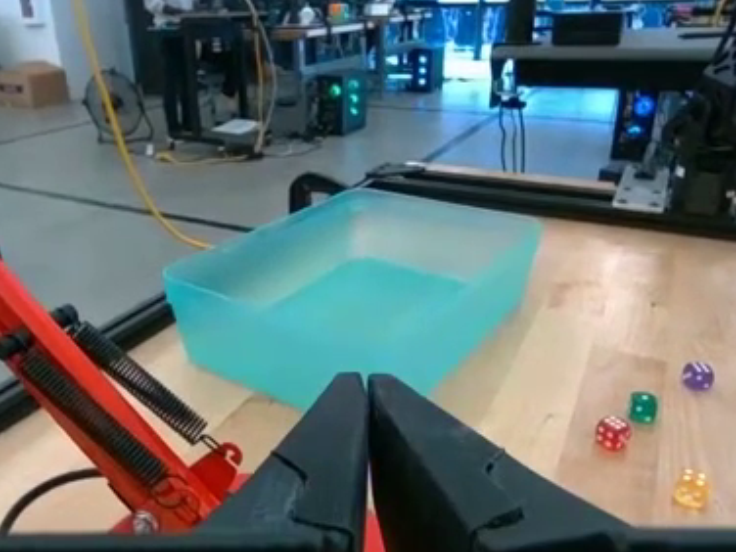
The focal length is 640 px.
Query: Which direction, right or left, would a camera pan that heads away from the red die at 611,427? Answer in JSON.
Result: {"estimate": "left"}
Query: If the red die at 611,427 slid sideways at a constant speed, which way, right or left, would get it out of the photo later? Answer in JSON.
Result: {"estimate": "left"}
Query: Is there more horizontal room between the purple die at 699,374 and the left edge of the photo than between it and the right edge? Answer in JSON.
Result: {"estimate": "yes"}
